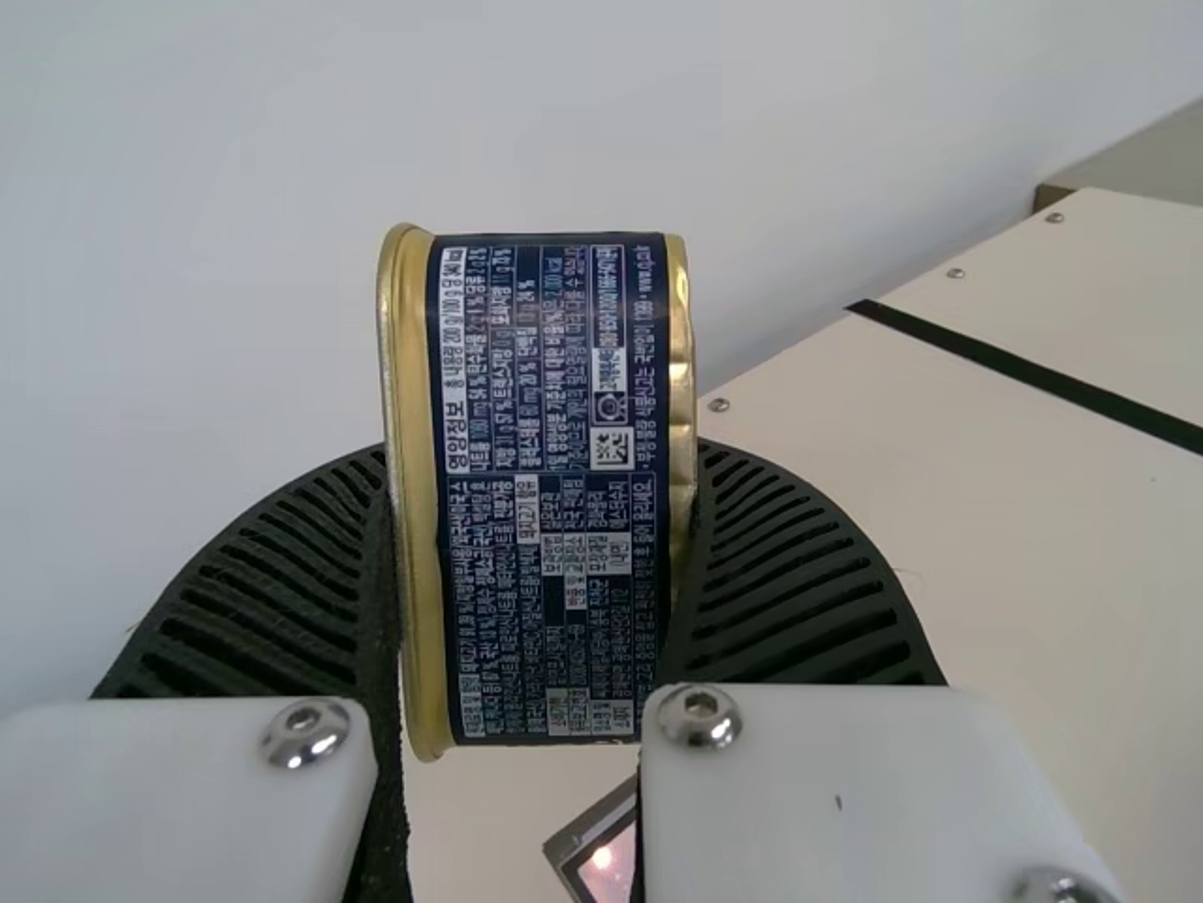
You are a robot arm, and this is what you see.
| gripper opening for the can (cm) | 5 |
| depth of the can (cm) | 11 |
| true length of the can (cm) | 8 |
